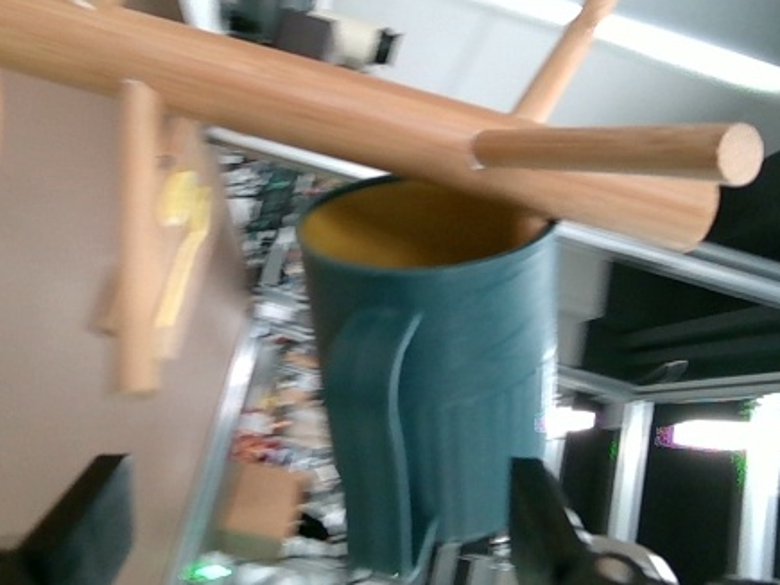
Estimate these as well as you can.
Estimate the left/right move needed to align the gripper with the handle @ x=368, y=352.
That's 0.4 in right.
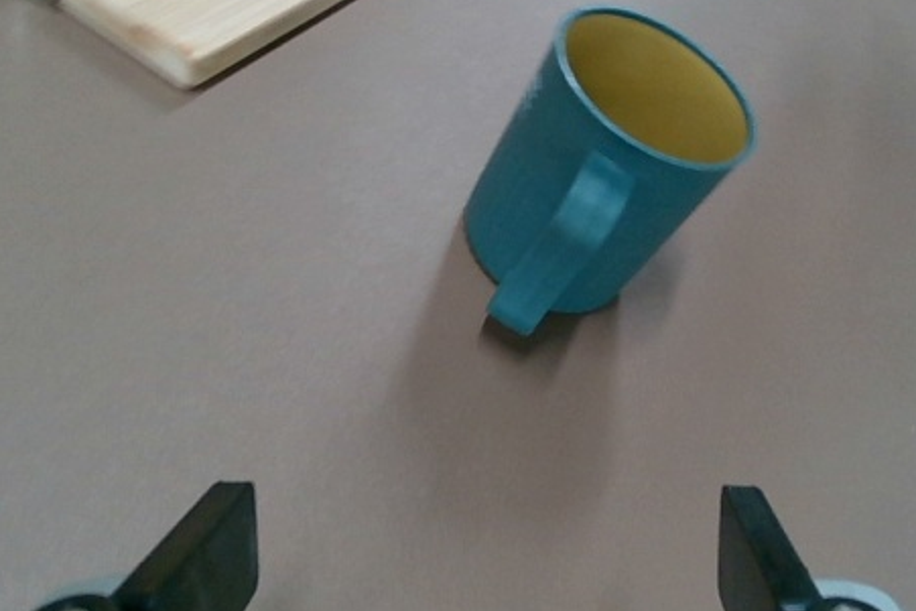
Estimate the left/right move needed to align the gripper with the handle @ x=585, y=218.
That's 1.0 in right.
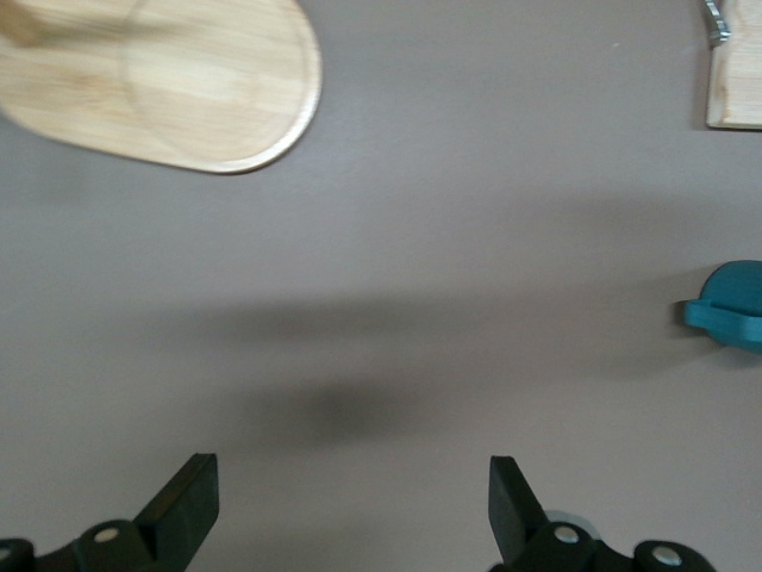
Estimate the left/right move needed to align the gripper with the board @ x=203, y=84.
That's 4.4 in left.
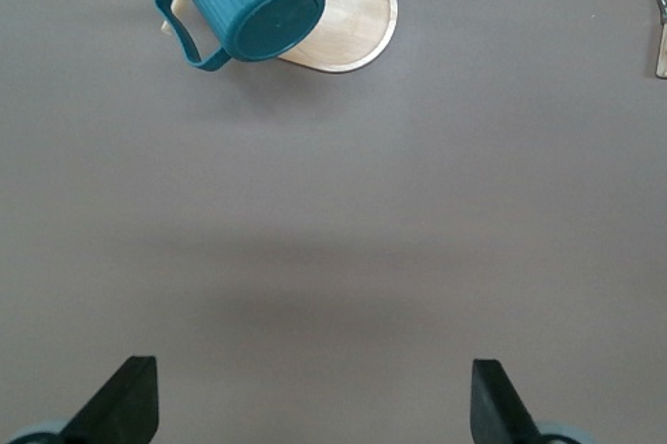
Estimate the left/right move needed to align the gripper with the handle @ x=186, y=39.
That's 4.3 in left.
